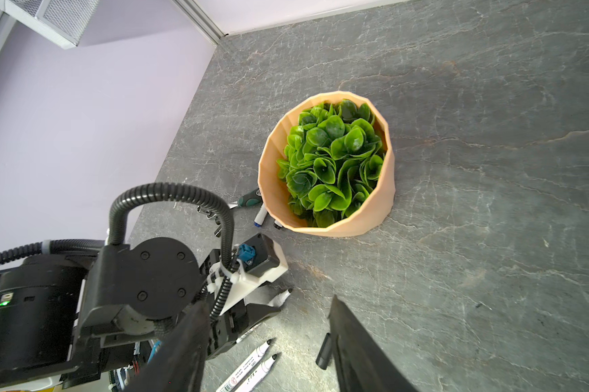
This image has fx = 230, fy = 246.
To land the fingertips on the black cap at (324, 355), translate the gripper 0.07 meters right, 0.21 meters down and 0.09 meters forward.
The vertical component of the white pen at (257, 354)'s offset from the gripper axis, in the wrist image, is 0.25 meters down.
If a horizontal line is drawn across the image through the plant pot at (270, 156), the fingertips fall below it.
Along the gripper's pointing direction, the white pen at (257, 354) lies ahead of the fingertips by 0.12 meters.
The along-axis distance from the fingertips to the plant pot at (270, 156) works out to 0.20 meters.
